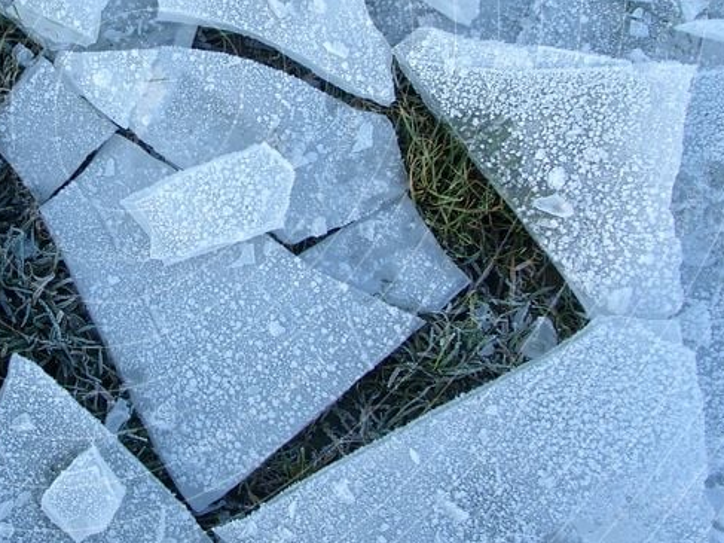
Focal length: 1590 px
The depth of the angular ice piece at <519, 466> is 126.9 cm.
